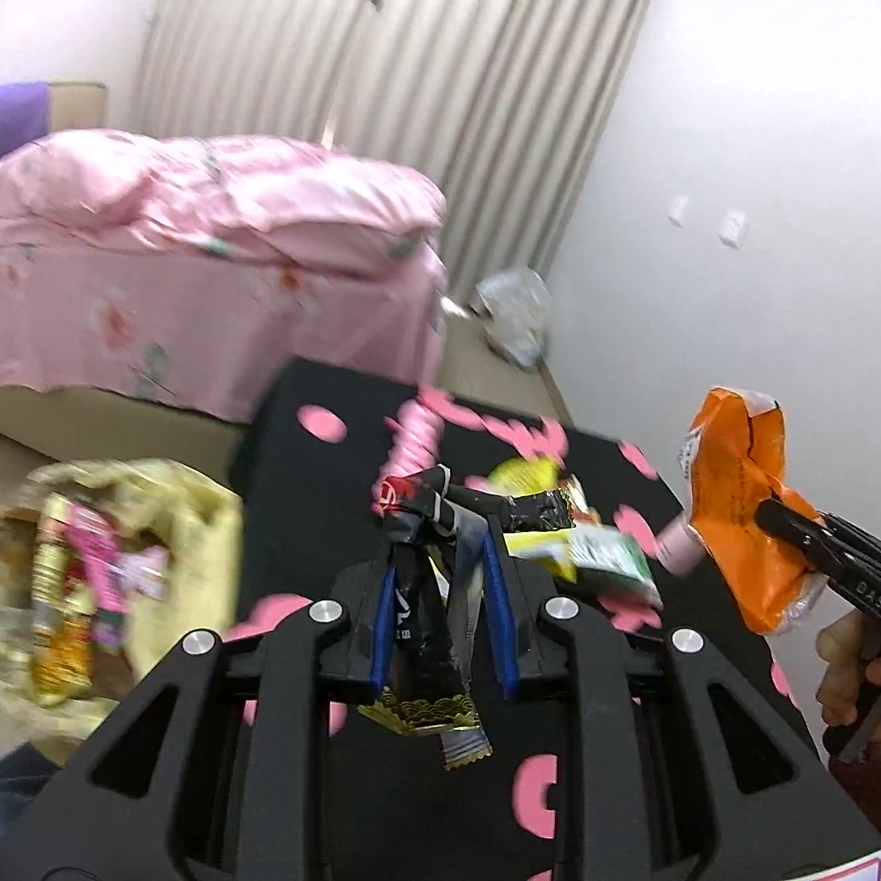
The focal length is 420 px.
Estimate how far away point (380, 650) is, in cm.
7.1
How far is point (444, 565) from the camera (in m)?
0.11
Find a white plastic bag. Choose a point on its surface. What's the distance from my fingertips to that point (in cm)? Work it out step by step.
Where the fingertips would meet: pixel (438, 541), depth ≈ 13.1 cm
White plastic bag: pixel (513, 298), depth ≈ 184.1 cm
Ahead = object depth - fingertip depth = 184.1 - 13.1 = 171.0 cm
Right of the fingertips ≈ 34.1 cm
Down from the fingertips ≈ -65.5 cm
Distance = √(ahead² + right² + down²) = √(171.0² + 34.1² + (-65.5)²) = 186.3 cm
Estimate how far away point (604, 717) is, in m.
0.05
